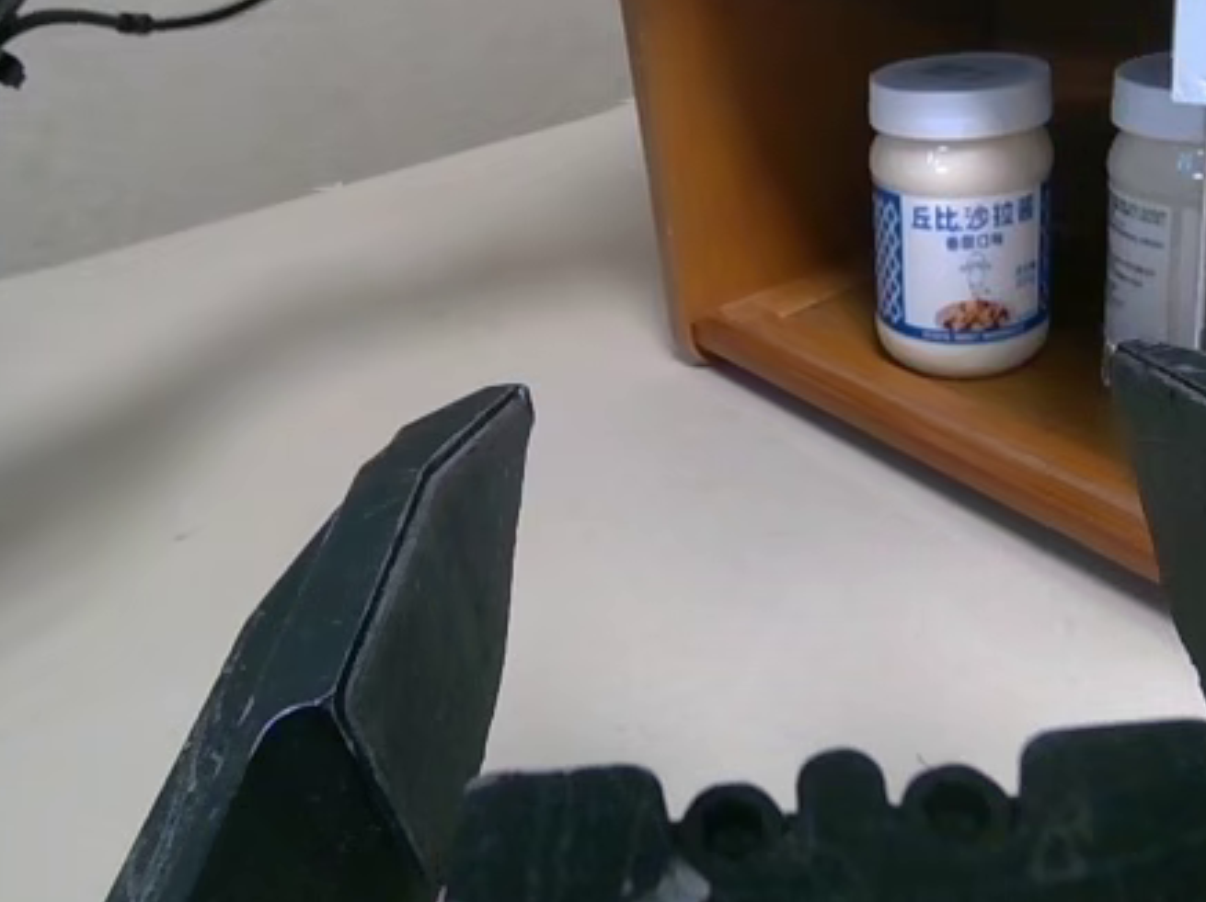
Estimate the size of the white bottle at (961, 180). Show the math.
True size: about 9.8 cm
Edge pixels: (961, 56), (961, 376)
Apparent size = 376 - 56 = 320 px
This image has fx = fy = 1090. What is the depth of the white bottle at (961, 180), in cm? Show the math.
Depth = focal length * true size / apparent size = 1090 * 9.8 / 320 = 33.4 cm
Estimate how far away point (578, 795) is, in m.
0.06
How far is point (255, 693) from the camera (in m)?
0.07
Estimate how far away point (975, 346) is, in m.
0.33
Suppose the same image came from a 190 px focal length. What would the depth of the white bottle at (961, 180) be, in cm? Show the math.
Depth = focal length * true size / apparent size = 190 * 9.8 / 320 = 5.8 cm
